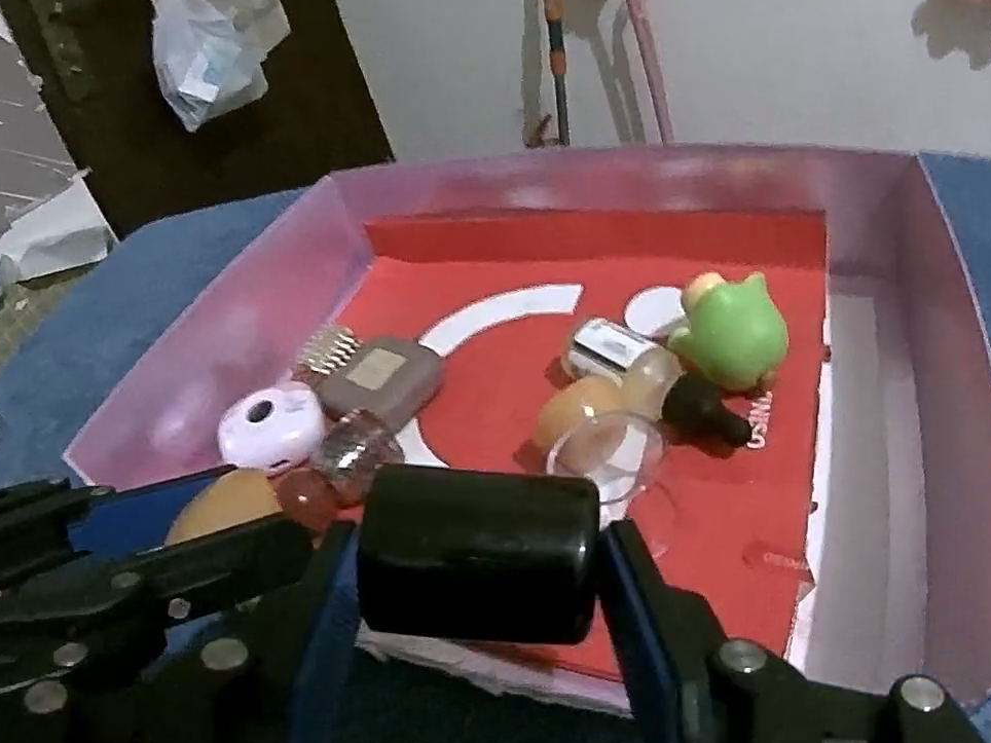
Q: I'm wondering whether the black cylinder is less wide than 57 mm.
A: yes
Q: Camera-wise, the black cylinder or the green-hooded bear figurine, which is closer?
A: black cylinder
